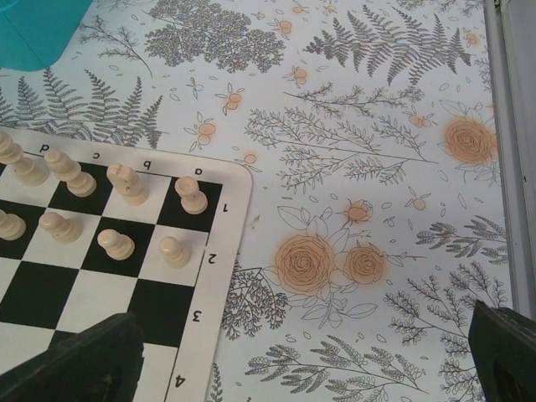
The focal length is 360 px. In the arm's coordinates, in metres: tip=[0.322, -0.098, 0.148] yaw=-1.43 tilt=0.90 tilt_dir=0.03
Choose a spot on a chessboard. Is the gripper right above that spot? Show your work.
Chessboard: pixel (110, 253)
Where the gripper would land: (285, 358)
Gap right in the image ~ -0.112 m
Gap up in the image ~ 0.058 m
Image right, in the arm's axes = (cos(yaw), sin(yaw)) = (cos(-1.43), sin(-1.43)) = (0.140, -0.990)
Image up, in the arm's axes = (-sin(yaw), cos(yaw)) = (0.990, 0.140)
Move = gap right * image right + gap up * image up = -0.112 * (0.140, -0.990) + 0.058 * (0.990, 0.140) = (0.042, 0.119) m
Goal = tip + move = (0.322, -0.098) + (0.042, 0.119) = (0.364, 0.021) m
Distance to move = sqrt(0.042**2 + 0.119**2) = 0.126 m
Lined up (within 0.02 m)? 0.126 >= 0.02, so no
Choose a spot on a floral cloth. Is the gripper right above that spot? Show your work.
Floral cloth: pixel (323, 91)
Where the gripper would land: (285, 358)
Gap right in the image ~ 0.025 m
Gap up in the image ~ 0.207 m
Image right, in the arm's axes = (cos(yaw), sin(yaw)) = (cos(-1.43), sin(-1.43)) = (0.140, -0.990)
Image up, in the arm's axes = (-sin(yaw), cos(yaw)) = (0.990, 0.140)
Move = gap right * image right + gap up * image up = 0.025 * (0.140, -0.990) + 0.207 * (0.990, 0.140) = (0.208, 0.004) m
Goal = tip + move = (0.322, -0.098) + (0.208, 0.004) = (0.530, -0.094) m
Distance to move = sqrt(0.208**2 + 0.004**2) = 0.208 m
Lined up (within 0.02 m)? 0.208 >= 0.02, so no
